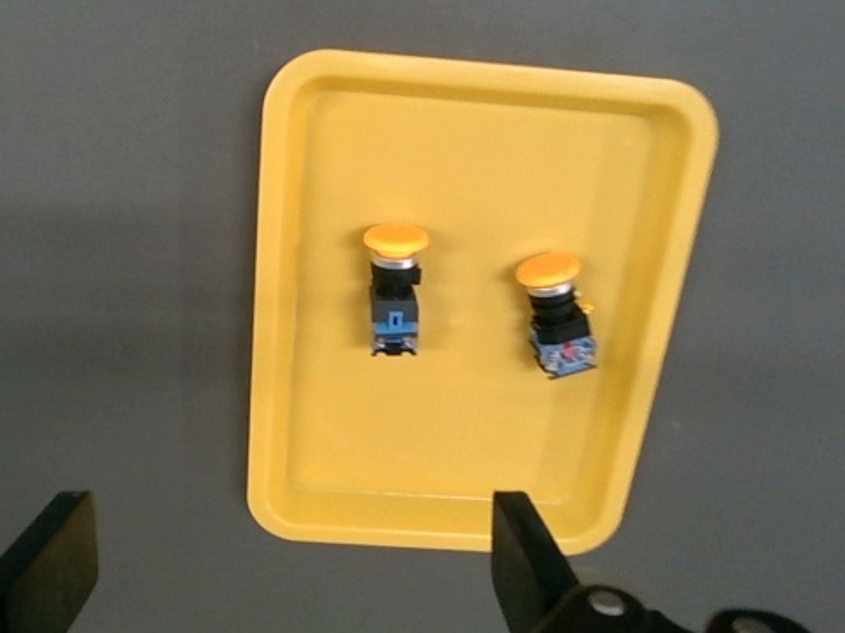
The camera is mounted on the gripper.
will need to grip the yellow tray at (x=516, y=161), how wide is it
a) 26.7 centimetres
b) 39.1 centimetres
a)
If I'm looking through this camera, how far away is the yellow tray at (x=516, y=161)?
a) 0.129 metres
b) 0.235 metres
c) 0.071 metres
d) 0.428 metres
d)
